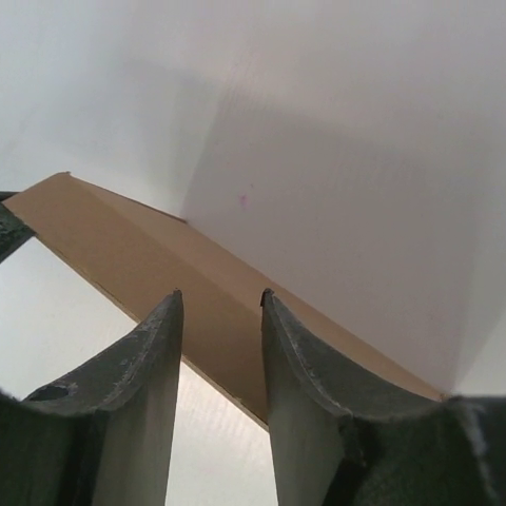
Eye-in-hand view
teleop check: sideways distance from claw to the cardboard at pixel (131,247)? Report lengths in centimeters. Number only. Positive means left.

+3.8

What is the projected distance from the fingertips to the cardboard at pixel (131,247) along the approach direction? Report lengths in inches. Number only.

1.5

